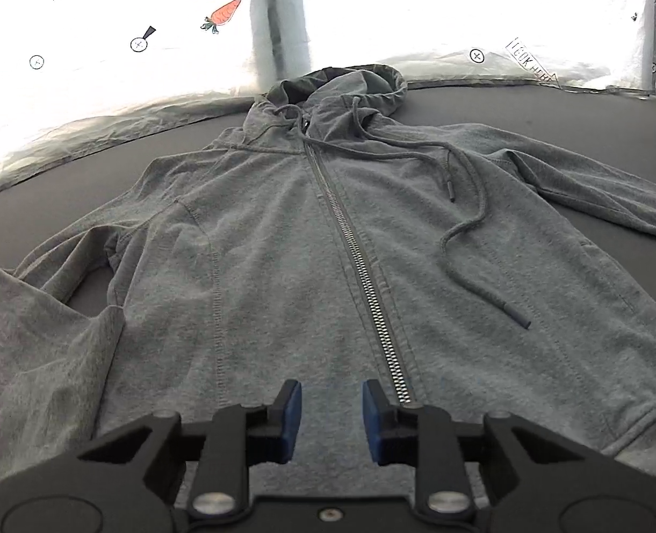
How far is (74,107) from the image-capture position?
0.548m

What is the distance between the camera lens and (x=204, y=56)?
1.801 feet

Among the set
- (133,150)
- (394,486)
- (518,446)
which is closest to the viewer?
(518,446)

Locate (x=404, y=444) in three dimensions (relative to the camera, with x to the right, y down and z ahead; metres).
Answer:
(0.018, 0.042, 0.088)

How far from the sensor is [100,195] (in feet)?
1.742

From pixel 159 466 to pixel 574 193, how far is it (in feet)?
1.429

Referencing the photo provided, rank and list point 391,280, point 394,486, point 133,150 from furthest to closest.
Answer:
point 133,150 → point 391,280 → point 394,486

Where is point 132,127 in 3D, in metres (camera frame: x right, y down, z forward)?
(-0.337, -0.244, 0.605)

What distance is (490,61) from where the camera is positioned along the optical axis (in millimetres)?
640

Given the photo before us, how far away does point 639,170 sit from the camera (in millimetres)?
412

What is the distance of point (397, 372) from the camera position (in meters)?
0.238

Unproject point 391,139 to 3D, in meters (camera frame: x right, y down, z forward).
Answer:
(0.075, -0.151, 0.455)

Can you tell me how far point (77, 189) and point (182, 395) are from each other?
508 mm

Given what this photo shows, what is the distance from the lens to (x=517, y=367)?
228mm

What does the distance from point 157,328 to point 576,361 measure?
295mm

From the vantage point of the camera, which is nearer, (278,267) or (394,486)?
(394,486)

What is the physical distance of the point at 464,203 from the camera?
0.351 m

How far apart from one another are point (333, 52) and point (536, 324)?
20.68 inches

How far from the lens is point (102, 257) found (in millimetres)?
360

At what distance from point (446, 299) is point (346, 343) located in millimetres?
78

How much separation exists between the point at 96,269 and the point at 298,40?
44.6 cm

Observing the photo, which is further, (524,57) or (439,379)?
(524,57)

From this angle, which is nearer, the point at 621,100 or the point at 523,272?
the point at 523,272
